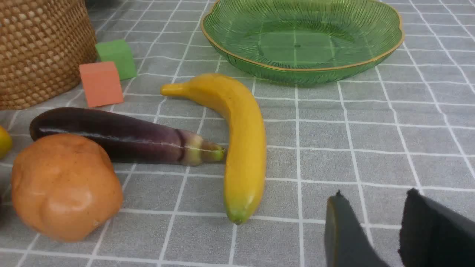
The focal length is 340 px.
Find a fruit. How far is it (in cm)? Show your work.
Pixel: (137, 141)
Endpoints: (35, 118), (212, 161)
Size in pixels = sqrt((212 - 35)^2 + (161 - 118)^2) = 182 px
True size ≈ 14.9 cm
Distance from the camera = focal length * true size / size in pixels = 340 * 14.9 / 182 = 27.8 cm
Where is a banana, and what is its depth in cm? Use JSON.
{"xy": [216, 91], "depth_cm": 32.6}
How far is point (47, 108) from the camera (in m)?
0.372
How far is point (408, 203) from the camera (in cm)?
10.4
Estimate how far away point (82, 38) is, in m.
0.407
